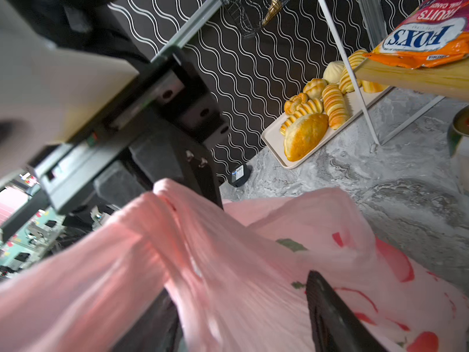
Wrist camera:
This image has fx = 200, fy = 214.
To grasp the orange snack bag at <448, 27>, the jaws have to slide right.
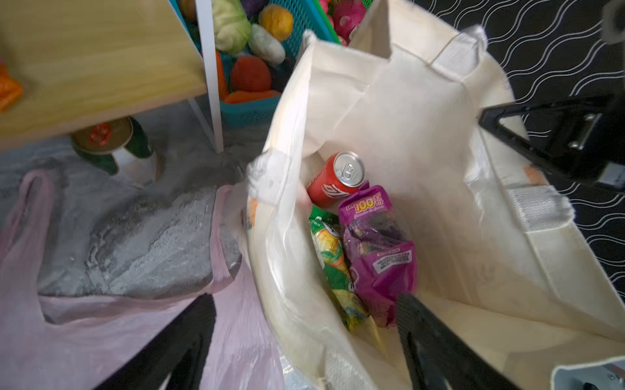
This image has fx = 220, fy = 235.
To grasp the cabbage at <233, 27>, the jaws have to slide left.
